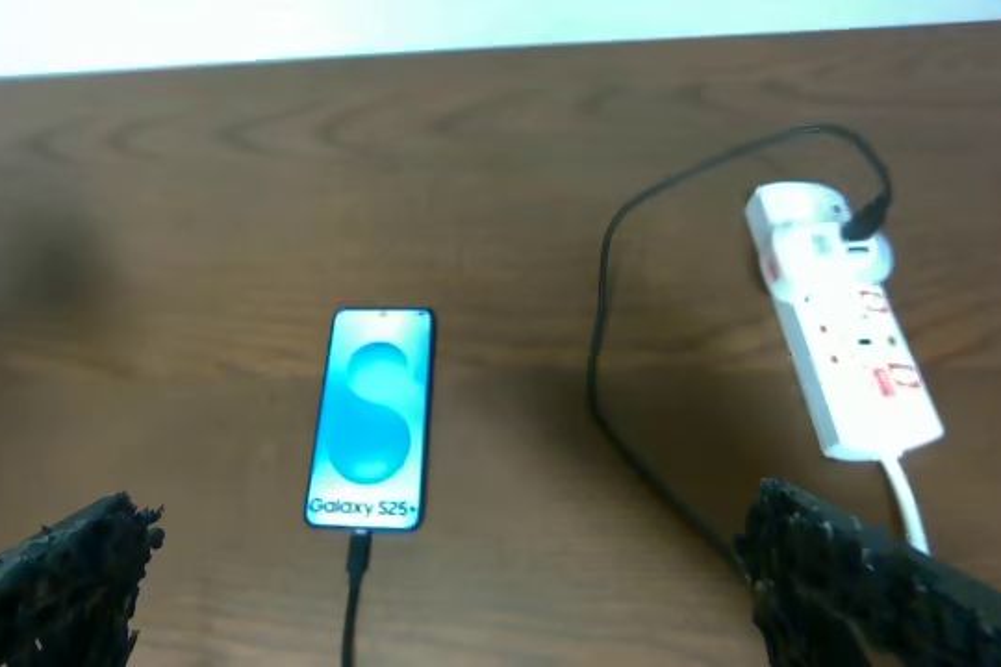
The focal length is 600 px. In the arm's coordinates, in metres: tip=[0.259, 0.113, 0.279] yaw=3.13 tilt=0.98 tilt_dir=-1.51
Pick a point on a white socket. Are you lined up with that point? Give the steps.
White socket: at (844, 317)
Spot straight below the gripper: (477, 655)
Offset right in the picture ≈ 0.249 m
Offset up in the picture ≈ 0.195 m
Picture right, in the arm's axes = (cos(yaw), sin(yaw)) = (cos(3.13), sin(3.13)) = (-1.000, 0.012)
Picture up, in the arm's axes = (-sin(yaw), cos(yaw)) = (-0.012, -1.000)
Move = offset right × picture right + offset up × picture up = 0.249 × (-1.000, 0.012) + 0.195 × (-0.012, -1.000) = (-0.251, -0.192) m
Goal = tip + move = (0.259, 0.113) + (-0.251, -0.192) = (0.008, -0.079) m
Length of the move = √((-0.251)² + (-0.192)²) = 0.316 m
Lined up (within 0.02 m)? 0.316 ≥ 0.02, so no
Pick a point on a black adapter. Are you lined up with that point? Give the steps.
Black adapter: at (864, 223)
Spot straight below the gripper: (477, 655)
Offset right in the picture ≈ 0.251 m
Offset up in the picture ≈ 0.235 m
Picture right, in the arm's axes = (cos(yaw), sin(yaw)) = (cos(3.13), sin(3.13)) = (-1.000, 0.012)
Picture up, in the arm's axes = (-sin(yaw), cos(yaw)) = (-0.012, -1.000)
Move = offset right × picture right + offset up × picture up = 0.251 × (-1.000, 0.012) + 0.235 × (-0.012, -1.000) = (-0.254, -0.232) m
Goal = tip + move = (0.259, 0.113) + (-0.254, -0.232) = (0.005, -0.119) m
Length of the move = √((-0.254)² + (-0.232)²) = 0.344 m
Lined up (within 0.02 m)? 0.344 ≥ 0.02, so no
